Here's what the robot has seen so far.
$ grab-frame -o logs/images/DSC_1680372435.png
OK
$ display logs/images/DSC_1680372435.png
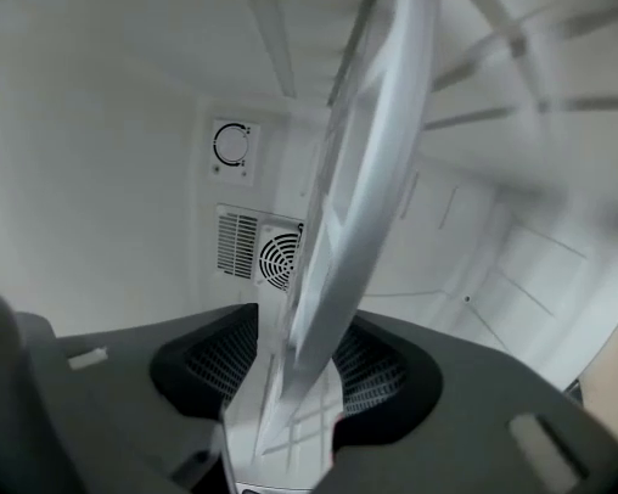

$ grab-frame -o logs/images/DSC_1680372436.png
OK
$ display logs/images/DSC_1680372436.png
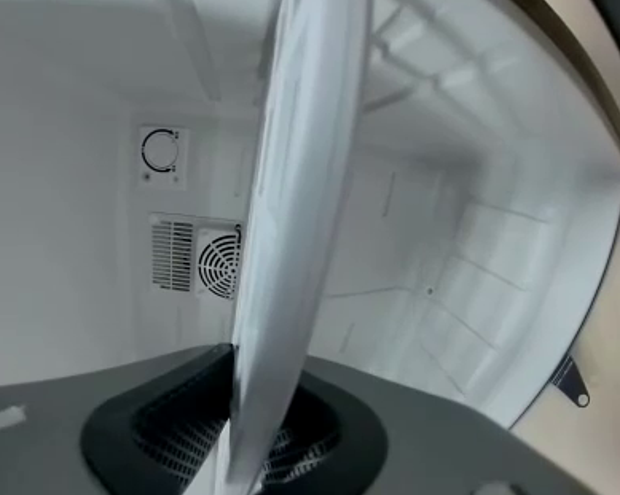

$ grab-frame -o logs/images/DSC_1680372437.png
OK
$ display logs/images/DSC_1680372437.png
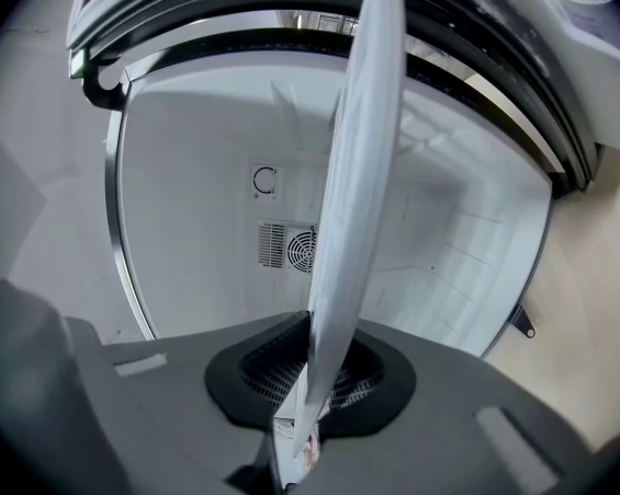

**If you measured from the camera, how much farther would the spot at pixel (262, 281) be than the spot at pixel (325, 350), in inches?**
About 11.0 in

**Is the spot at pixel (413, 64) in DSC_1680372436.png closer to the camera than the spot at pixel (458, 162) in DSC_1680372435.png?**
Yes

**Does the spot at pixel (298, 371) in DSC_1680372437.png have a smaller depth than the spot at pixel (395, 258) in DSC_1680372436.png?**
Yes

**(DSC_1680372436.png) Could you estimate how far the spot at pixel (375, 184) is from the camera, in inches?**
About 11.4 in

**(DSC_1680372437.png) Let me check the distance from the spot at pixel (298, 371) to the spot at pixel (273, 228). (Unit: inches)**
About 9.9 in

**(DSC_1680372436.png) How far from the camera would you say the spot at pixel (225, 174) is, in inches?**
About 9.4 in

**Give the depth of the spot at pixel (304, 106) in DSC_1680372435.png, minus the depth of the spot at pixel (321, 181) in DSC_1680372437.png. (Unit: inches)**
-4.9 in

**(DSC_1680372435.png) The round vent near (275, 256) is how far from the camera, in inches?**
About 8.8 in

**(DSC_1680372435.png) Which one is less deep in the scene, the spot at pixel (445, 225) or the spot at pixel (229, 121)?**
The spot at pixel (229, 121)

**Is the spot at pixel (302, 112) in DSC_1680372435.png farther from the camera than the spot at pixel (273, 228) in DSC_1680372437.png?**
No

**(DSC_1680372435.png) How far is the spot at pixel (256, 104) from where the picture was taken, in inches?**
About 5.9 in

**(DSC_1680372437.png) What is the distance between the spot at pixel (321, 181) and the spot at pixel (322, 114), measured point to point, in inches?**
About 6.5 in

